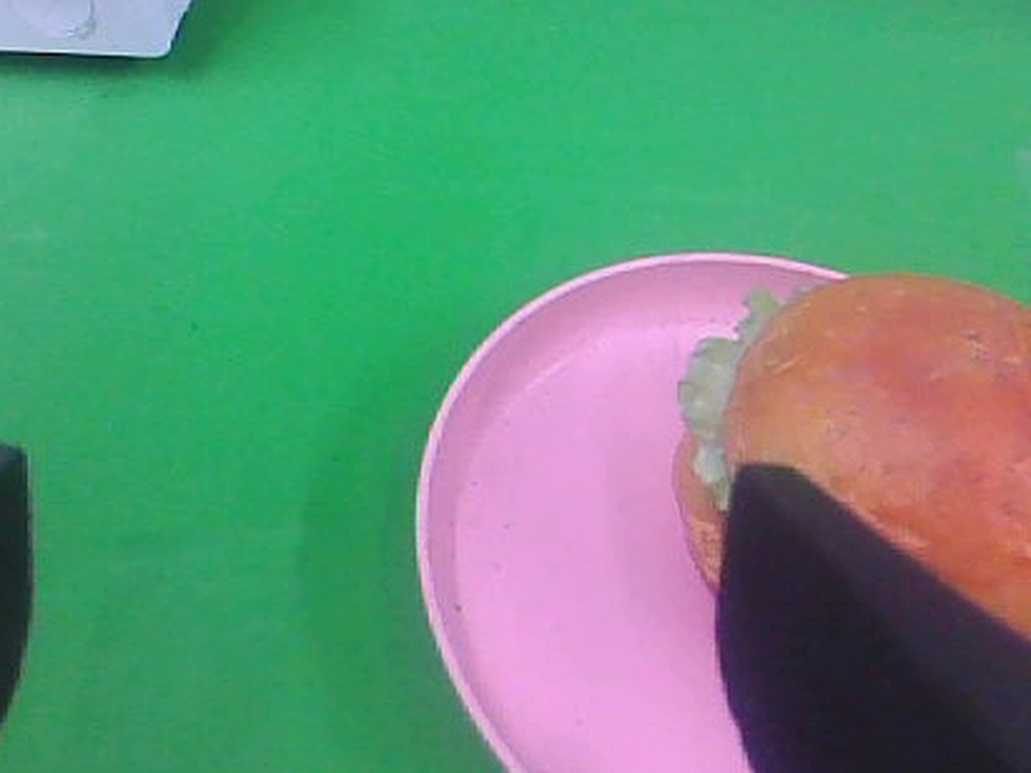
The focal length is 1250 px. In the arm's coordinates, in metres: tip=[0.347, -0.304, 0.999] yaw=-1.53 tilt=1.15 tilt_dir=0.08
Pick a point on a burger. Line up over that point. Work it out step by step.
Burger: pixel (914, 453)
Spot straight below the gripper: below the picture
Offset right in the picture ≈ 0.116 m
Offset up in the picture ≈ 0.104 m
Picture right, in the arm's axes = (cos(yaw), sin(yaw)) = (cos(-1.53), sin(-1.53)) = (0.041, -0.999)
Picture up, in the arm's axes = (-sin(yaw), cos(yaw)) = (0.999, 0.041)
Move = offset right × picture right + offset up × picture up = 0.116 × (0.041, -0.999) + 0.104 × (0.999, 0.041) = (0.109, -0.112) m
Target = tip + move = (0.347, -0.304) + (0.109, -0.112) = (0.456, -0.416) m
Distance to move = √(0.109² + (-0.112)²) = 0.156 m
Lined up before the move (within 0.02 m)? 0.156 ≥ 0.02, so no
